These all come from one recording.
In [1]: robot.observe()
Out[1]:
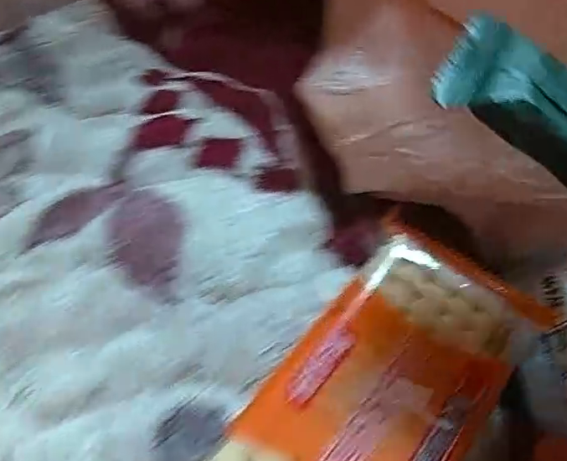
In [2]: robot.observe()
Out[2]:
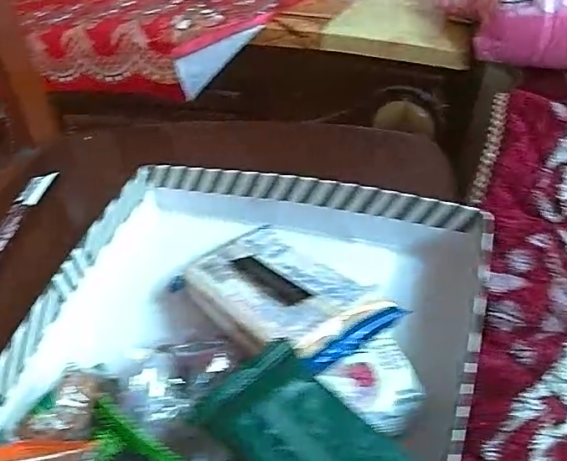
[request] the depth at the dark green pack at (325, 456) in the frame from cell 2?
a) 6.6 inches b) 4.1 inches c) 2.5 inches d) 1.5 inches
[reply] a) 6.6 inches
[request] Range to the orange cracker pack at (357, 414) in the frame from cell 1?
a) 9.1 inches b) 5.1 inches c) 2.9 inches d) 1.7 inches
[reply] b) 5.1 inches
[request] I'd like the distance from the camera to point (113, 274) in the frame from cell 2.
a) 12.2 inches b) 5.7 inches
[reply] a) 12.2 inches
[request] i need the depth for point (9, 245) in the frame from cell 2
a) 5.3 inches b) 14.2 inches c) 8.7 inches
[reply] b) 14.2 inches
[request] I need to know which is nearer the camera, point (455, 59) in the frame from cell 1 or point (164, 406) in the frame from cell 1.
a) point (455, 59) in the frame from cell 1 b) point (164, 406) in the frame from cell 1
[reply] a) point (455, 59) in the frame from cell 1
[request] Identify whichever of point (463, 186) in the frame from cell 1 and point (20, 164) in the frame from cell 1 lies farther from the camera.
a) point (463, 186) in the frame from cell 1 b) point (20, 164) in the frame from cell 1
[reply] b) point (20, 164) in the frame from cell 1
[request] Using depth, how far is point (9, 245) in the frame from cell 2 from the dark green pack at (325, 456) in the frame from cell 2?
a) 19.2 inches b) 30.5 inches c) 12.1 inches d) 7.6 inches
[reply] c) 12.1 inches
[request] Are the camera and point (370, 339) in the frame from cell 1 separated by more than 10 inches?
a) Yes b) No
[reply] b) No
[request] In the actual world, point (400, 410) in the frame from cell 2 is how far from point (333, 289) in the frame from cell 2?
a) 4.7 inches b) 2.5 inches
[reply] b) 2.5 inches
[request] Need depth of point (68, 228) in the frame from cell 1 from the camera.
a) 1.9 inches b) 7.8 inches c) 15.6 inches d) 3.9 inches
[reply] b) 7.8 inches
